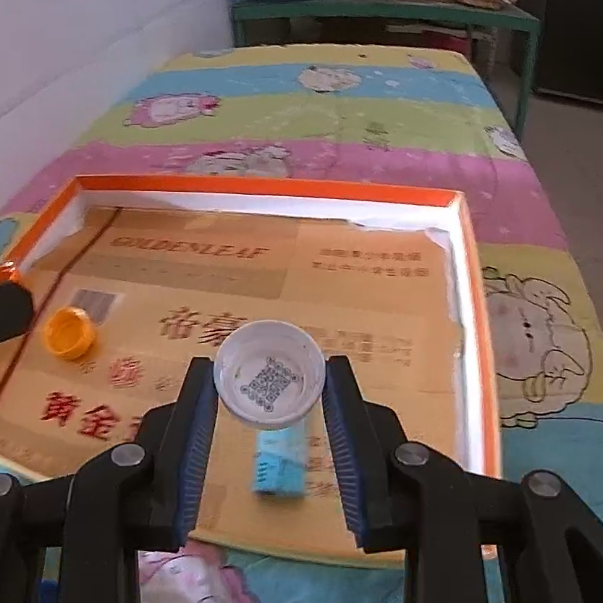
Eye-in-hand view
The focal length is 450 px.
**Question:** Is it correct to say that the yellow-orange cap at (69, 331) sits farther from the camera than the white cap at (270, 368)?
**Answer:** Yes.

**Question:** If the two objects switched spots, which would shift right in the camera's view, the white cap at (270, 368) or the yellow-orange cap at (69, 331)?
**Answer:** The yellow-orange cap.

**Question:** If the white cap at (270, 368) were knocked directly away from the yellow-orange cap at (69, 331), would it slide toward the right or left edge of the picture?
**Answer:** Right.

